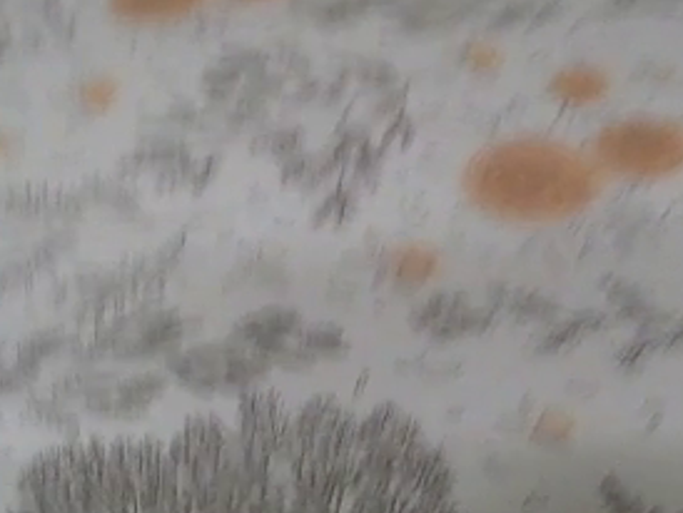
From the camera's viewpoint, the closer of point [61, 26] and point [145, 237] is point [145, 237].
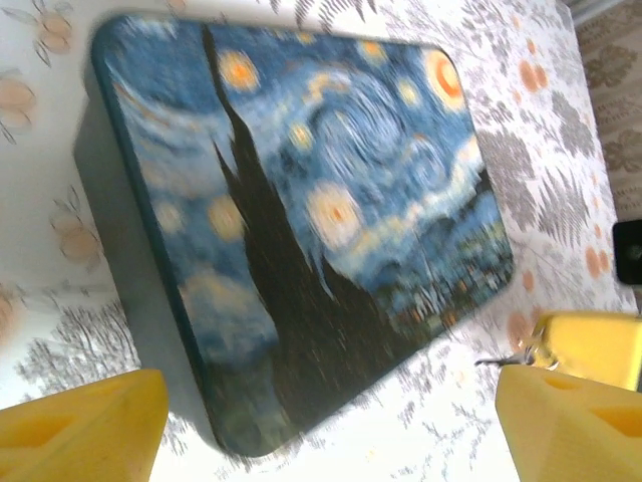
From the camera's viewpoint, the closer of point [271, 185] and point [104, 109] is point [104, 109].
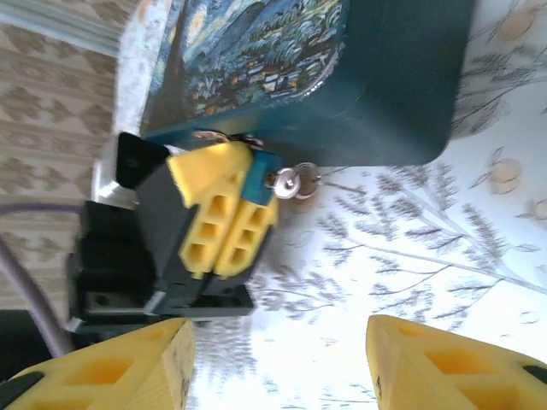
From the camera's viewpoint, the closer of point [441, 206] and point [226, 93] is point [226, 93].
